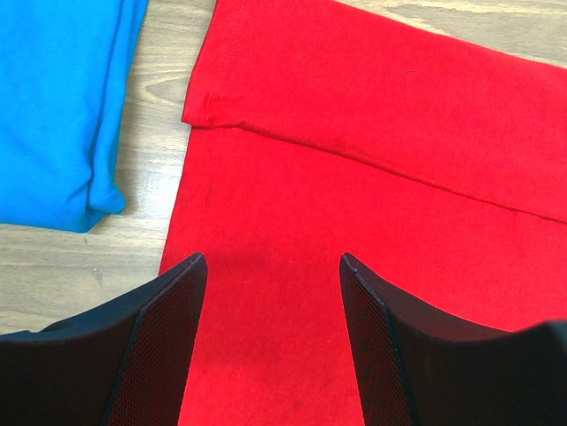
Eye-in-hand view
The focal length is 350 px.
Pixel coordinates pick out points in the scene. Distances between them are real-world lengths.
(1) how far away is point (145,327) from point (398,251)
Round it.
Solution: 8 in
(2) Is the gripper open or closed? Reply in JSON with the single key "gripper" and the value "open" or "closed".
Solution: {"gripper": "open"}
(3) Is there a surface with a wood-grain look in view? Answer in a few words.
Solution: Yes, there is.
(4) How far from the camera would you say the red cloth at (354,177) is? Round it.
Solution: 10 in
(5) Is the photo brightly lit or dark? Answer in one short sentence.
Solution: The photo is brightly lit.
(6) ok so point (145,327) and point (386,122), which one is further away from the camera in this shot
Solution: point (386,122)
